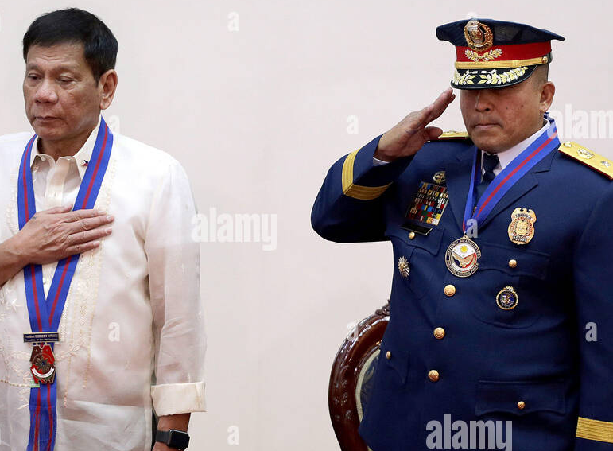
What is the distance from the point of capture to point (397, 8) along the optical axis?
3.44 metres

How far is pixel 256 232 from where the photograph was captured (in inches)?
135

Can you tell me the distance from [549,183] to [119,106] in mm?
1753

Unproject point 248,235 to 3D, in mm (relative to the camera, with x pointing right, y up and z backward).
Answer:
(-193, -34, -3432)

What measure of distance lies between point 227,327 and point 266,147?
61cm

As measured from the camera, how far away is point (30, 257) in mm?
1969

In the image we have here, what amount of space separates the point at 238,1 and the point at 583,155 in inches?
63.9

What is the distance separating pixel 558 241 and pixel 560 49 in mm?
1619

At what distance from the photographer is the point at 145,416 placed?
2.04 m

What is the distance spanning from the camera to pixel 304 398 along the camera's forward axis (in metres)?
3.46

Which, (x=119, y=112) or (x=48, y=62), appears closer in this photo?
(x=48, y=62)

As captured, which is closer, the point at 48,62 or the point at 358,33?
the point at 48,62

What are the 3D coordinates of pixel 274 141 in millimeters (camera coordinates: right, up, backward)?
(-106, 275, -3423)

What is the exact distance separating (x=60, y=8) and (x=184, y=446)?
72.1 inches

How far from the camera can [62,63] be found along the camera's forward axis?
2.02 meters

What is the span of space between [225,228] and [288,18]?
2.35 feet

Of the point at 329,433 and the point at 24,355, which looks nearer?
the point at 24,355

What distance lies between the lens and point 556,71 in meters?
3.47

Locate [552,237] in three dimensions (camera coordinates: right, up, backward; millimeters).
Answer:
(466, -24, -2007)

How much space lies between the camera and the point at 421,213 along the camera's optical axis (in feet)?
7.21

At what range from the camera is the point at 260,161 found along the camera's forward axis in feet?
11.2
